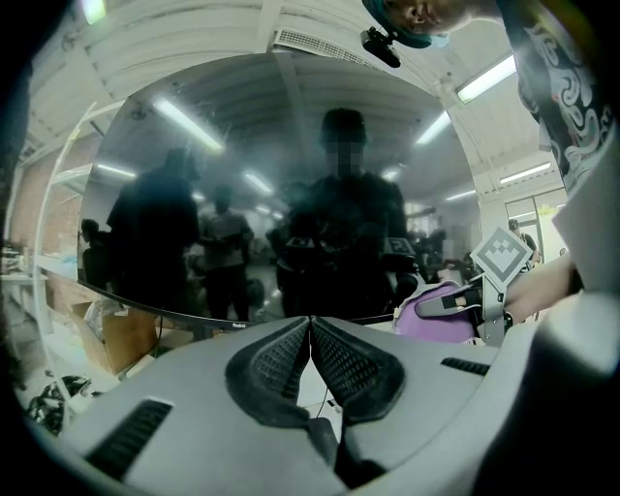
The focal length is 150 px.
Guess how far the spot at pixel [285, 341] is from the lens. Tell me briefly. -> 0.079 m from the camera.
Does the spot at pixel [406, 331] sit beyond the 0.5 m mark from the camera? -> Nope.
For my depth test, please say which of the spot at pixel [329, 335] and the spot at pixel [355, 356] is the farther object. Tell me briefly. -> That's the spot at pixel [329, 335].
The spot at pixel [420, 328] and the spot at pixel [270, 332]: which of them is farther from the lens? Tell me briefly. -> The spot at pixel [420, 328] is more distant.
